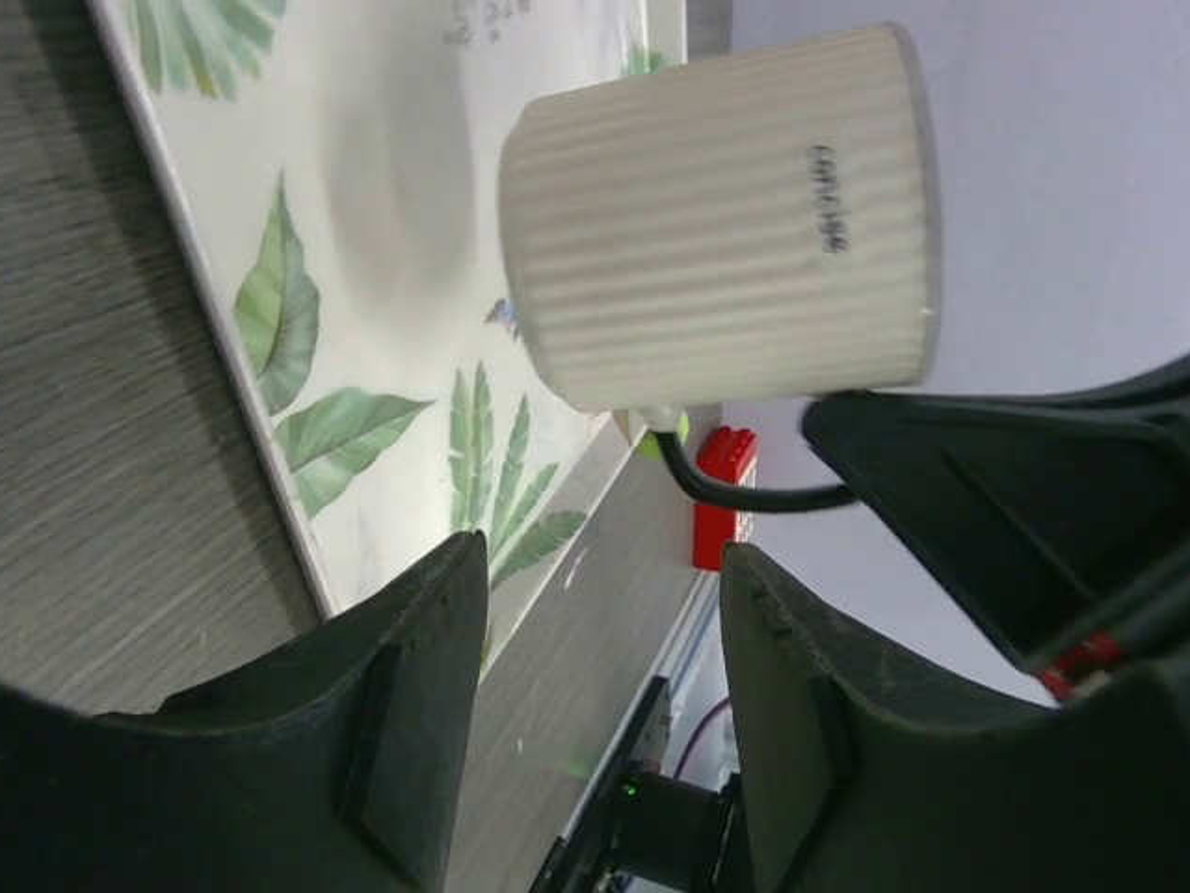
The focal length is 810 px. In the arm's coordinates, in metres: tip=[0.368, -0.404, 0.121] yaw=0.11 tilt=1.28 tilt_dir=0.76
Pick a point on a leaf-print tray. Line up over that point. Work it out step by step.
Leaf-print tray: at (326, 110)
Spot straight below the gripper: (191, 488)
Error right in the image ≈ 0.043 m
Error up in the image ≈ 0.087 m
Image right, in the arm's axes = (cos(yaw), sin(yaw)) = (cos(0.11), sin(0.11)) = (0.994, 0.110)
Image up, in the arm's axes = (-sin(yaw), cos(yaw)) = (-0.110, 0.994)
Move = error right × image right + error up × image up = 0.043 × (0.994, 0.110) + 0.087 × (-0.110, 0.994) = (0.033, 0.091) m
Goal = tip + move = (0.368, -0.404) + (0.033, 0.091) = (0.401, -0.313) m
Distance to move = √(0.033² + 0.091²) = 0.097 m
Lined up to begin with (within 0.02 m)? 0.097 ≥ 0.02, so no
